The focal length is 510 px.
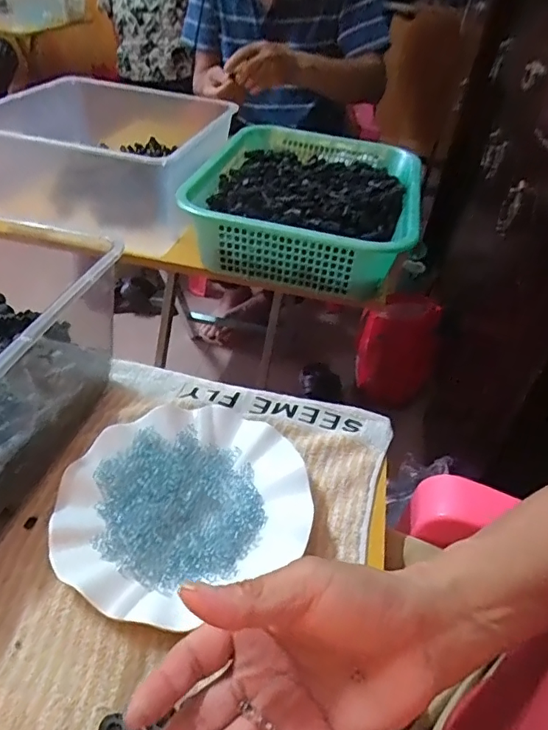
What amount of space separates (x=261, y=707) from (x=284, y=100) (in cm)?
123.7

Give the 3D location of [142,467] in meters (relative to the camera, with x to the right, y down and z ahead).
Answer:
(-0.103, 0.081, 0.402)

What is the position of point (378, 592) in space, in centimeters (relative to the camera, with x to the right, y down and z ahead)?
(5.0, 11.0, 24.8)

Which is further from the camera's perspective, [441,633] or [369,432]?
[369,432]

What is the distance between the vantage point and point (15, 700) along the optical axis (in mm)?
291

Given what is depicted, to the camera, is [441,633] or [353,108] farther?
[353,108]

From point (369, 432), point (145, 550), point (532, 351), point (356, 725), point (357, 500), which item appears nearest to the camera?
point (356, 725)

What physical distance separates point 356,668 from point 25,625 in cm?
21.4

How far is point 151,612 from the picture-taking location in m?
0.317

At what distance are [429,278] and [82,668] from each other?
4.146 feet

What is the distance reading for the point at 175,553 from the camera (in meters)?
0.357

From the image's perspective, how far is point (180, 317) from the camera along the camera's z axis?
132.6 cm

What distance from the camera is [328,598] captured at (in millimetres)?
238

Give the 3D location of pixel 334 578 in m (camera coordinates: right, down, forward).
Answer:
(0.029, 0.101, 0.243)

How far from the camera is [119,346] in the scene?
1.463 m

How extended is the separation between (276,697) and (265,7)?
1403mm

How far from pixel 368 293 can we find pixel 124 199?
1.300ft

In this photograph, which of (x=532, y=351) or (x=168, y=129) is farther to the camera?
(x=532, y=351)

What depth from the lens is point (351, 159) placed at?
33.31 inches

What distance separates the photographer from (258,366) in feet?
4.683

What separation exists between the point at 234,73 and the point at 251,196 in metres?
0.457

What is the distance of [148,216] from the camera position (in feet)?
2.544

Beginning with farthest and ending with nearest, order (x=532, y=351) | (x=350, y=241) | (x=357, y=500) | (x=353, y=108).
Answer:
1. (x=353, y=108)
2. (x=532, y=351)
3. (x=350, y=241)
4. (x=357, y=500)
